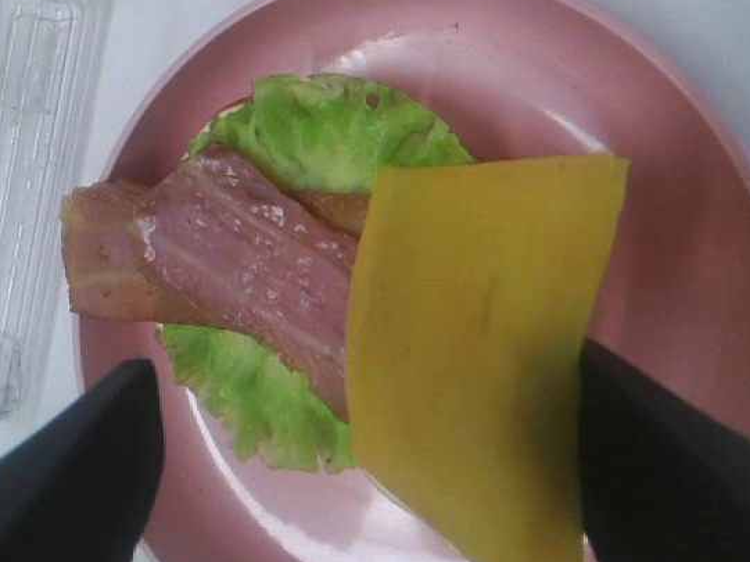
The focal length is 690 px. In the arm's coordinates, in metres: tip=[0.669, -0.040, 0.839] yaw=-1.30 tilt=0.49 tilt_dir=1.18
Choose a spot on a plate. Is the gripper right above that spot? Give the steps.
Plate: at (530, 71)
Where the gripper would land: (464, 297)
Gap right in the picture ≈ 0.018 m
Gap up in the picture ≈ 0.069 m
Picture right, in the arm's axes = (cos(yaw), sin(yaw)) = (cos(-1.30), sin(-1.30)) = (0.267, -0.964)
Picture up, in the arm's axes = (-sin(yaw), cos(yaw)) = (0.964, 0.267)
Move = gap right * picture right + gap up * picture up = 0.018 * (0.267, -0.964) + 0.069 * (0.964, 0.267) = (0.071, 0.001) m
Target = tip + move = (0.669, -0.040) + (0.071, 0.001) = (0.740, -0.039) m
Distance to move = sqrt(0.071^2 + 0.001^2) = 0.071 m
Lined up (within 0.02 m)? 0.071 >= 0.02, so no
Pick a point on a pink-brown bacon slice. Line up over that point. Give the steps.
Pink-brown bacon slice: at (230, 243)
Where the gripper would land: (464, 297)
Gap right in the picture ≈ -0.066 m
Gap up in the picture ≈ 0.017 m
Picture right, in the arm's axes = (cos(yaw), sin(yaw)) = (cos(-1.30), sin(-1.30)) = (0.267, -0.964)
Picture up, in the arm's axes = (-sin(yaw), cos(yaw)) = (0.964, 0.267)
Move = gap right * picture right + gap up * picture up = -0.066 * (0.267, -0.964) + 0.017 * (0.964, 0.267) = (-0.001, 0.068) m
Target = tip + move = (0.669, -0.040) + (-0.001, 0.068) = (0.668, 0.028) m
Distance to move = sqrt((-0.001)^2 + 0.068^2) = 0.068 m
Lined up before the move (within 0.02 m)? 0.068 >= 0.02, so no
